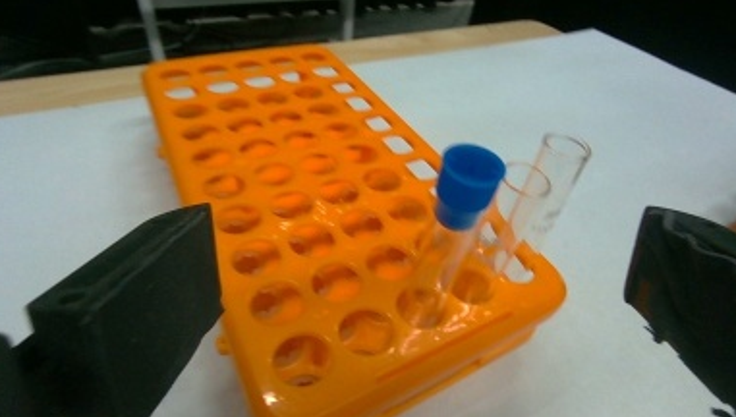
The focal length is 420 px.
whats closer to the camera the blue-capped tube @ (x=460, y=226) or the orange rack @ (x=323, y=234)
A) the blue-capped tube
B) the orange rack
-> A
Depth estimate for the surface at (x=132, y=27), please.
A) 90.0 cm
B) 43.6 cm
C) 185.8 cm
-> C
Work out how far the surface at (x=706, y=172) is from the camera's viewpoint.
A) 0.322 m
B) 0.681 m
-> A
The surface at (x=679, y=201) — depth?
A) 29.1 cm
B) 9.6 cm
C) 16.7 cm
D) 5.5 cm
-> A
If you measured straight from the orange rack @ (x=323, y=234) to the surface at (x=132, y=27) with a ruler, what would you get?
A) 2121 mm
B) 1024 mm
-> A
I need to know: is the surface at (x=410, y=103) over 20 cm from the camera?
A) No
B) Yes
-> B
